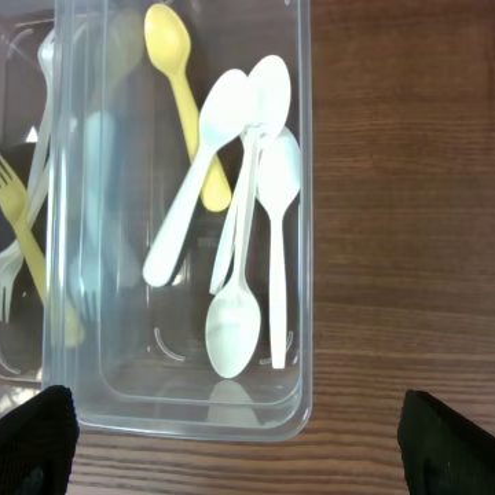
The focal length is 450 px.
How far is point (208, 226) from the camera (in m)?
0.323
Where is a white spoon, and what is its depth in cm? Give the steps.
Pixel: (227, 112)
Opposite edges: (144, 277), (245, 76)
Size in pixels = √((245 − 144)² + (277 − 76)²) = 225 px
True size ≈ 15.8 cm
Depth = focal length × true size / size in pixels = 450 × 15.8 / 225 = 31.6 cm
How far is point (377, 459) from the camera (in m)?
0.290
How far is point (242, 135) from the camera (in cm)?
30.8
